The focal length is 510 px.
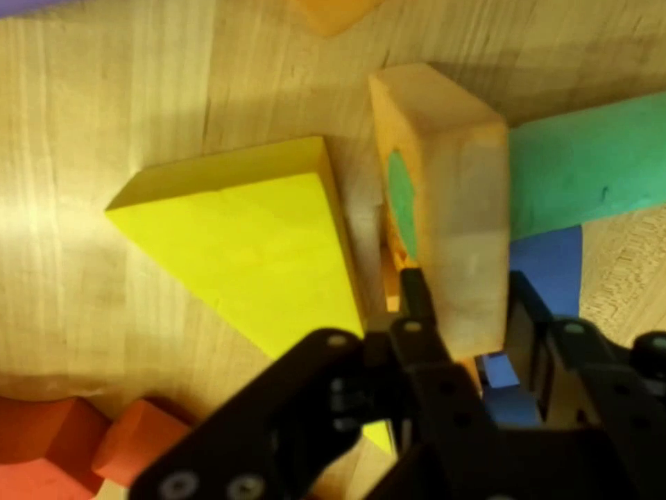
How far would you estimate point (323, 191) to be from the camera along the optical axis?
0.170 m

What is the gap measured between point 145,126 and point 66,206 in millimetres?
51

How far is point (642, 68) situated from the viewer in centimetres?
18.7

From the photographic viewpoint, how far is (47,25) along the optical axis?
18.3 cm

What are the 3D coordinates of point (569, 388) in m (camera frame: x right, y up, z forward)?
(0.051, -0.030, 0.106)

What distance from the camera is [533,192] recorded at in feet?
0.502

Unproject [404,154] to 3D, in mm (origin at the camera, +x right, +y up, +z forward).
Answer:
(21, 28, 147)

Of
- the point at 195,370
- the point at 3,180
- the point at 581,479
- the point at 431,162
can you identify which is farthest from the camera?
the point at 195,370

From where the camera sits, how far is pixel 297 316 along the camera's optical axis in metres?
0.198

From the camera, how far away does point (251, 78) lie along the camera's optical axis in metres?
0.191

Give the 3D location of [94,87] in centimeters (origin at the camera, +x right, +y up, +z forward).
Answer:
(-8.6, 5.9, 19.4)

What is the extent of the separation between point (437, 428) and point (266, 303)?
11.9cm

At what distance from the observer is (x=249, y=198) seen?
173 mm

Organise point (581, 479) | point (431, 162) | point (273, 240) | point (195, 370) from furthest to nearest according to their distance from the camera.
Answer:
point (195, 370) → point (273, 240) → point (431, 162) → point (581, 479)

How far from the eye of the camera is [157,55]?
0.188m

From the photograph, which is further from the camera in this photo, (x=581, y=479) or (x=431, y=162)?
(x=431, y=162)

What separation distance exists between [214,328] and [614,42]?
21.1 cm

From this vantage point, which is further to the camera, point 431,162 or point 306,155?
point 306,155

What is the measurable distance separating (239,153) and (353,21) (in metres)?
0.064

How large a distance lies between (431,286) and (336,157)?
0.264 ft

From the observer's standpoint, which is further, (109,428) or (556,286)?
(109,428)

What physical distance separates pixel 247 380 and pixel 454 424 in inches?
7.95

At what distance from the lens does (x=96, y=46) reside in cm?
18.6
